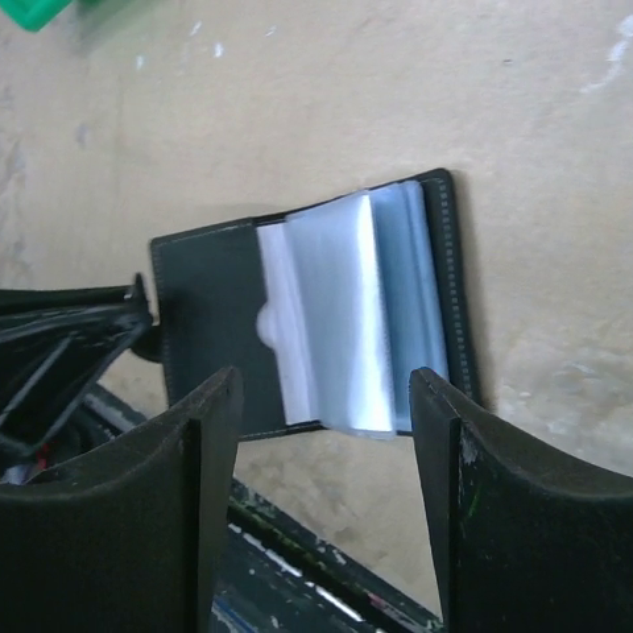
Pushing the card holder located at (x=210, y=269) from its right side in the image, would it travel toward the edge or the middle of the photo?
[A] the edge [B] the middle
A
Which border of the frame, left or right, lies furthest from the card holder located at (x=210, y=269)?
[A] left [B] right
B
